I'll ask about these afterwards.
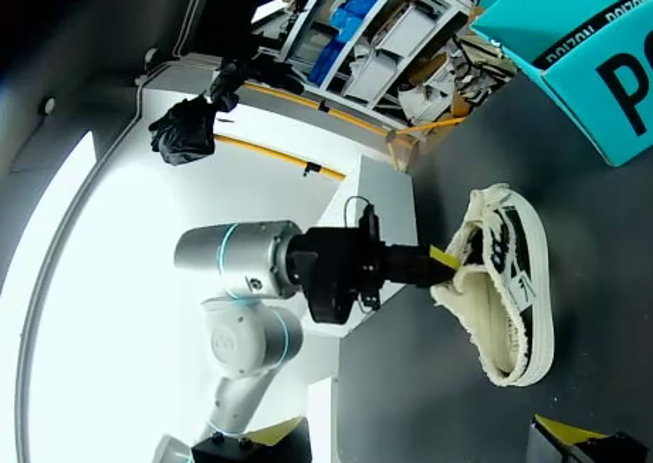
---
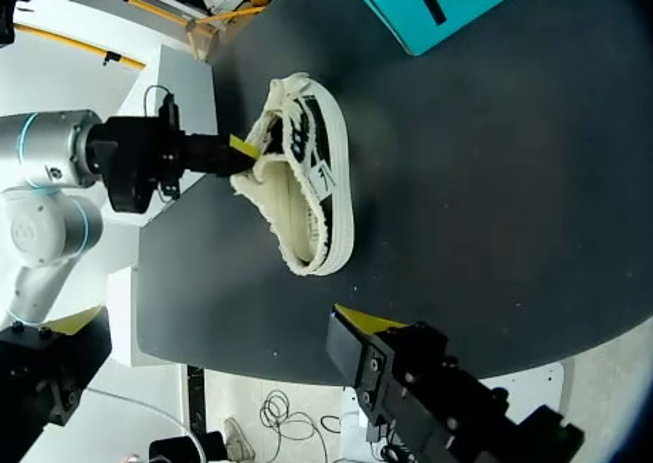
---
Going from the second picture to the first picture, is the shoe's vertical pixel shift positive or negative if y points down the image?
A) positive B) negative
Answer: A
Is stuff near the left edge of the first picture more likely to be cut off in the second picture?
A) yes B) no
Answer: A
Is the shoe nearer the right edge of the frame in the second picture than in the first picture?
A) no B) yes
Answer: A
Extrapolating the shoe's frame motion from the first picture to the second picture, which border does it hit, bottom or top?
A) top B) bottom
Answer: A
